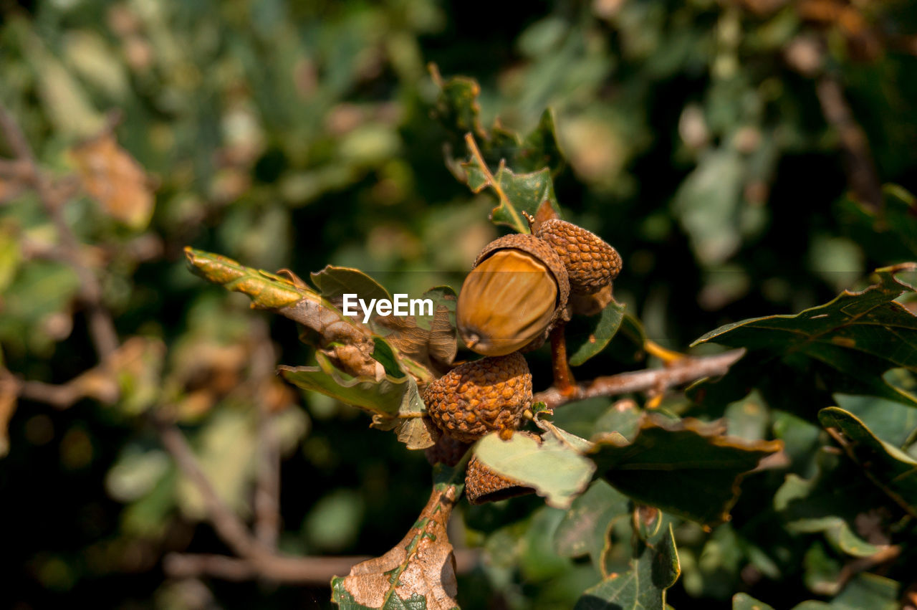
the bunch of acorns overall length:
2 inches
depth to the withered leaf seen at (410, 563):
6 inches
